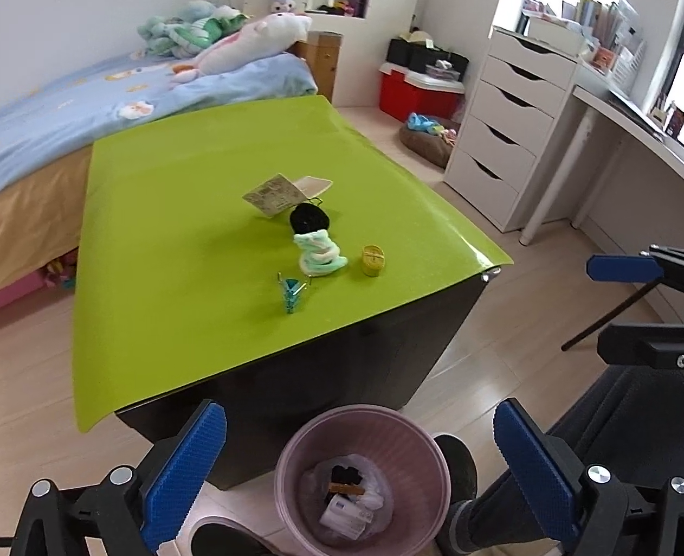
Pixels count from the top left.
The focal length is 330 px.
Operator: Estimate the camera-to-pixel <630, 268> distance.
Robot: ~159 millimetres
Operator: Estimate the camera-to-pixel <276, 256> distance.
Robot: ~310 millimetres
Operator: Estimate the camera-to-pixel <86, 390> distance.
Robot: ~201 millimetres
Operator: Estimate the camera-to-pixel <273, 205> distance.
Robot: ~327 millimetres
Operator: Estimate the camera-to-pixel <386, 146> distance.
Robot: ~1452 millimetres
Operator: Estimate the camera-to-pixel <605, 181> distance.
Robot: ~1071 millimetres
